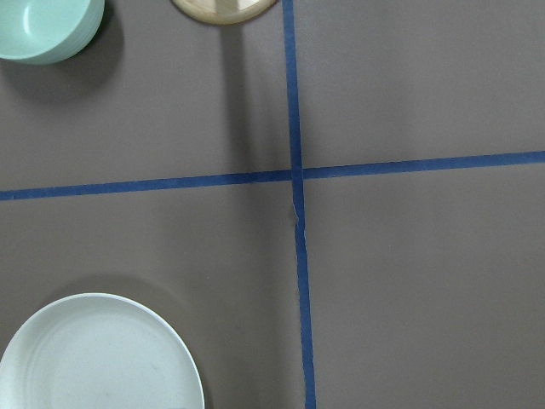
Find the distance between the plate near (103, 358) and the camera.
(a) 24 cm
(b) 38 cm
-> b
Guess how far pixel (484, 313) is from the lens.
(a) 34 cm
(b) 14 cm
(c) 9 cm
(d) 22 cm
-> a
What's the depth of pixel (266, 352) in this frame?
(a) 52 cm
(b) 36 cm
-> b
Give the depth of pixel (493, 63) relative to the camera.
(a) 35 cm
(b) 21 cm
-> a
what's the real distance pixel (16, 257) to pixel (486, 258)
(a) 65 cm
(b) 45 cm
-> b
